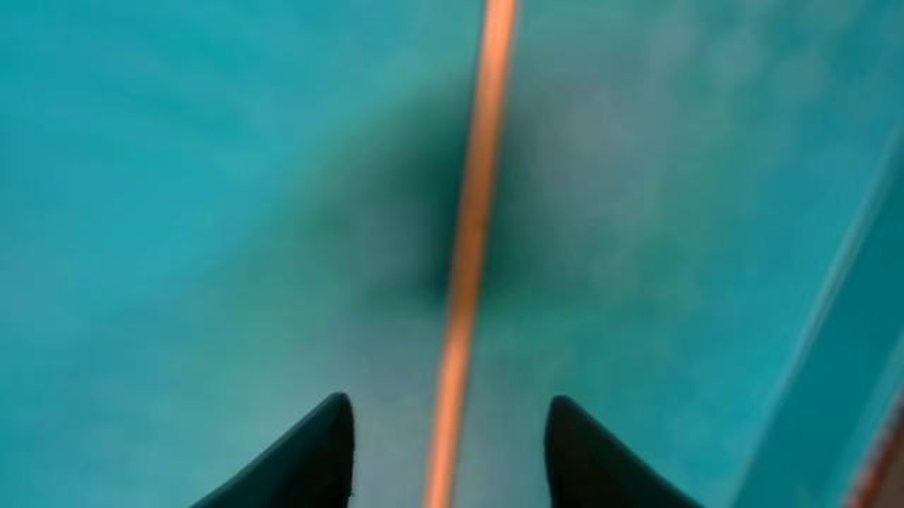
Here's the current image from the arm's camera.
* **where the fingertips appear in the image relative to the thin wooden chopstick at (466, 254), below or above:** below
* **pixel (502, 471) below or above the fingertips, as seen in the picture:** below
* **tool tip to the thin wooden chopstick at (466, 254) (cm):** 4.4
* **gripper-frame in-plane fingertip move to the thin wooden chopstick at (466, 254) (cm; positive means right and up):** (0.5, 2.0)
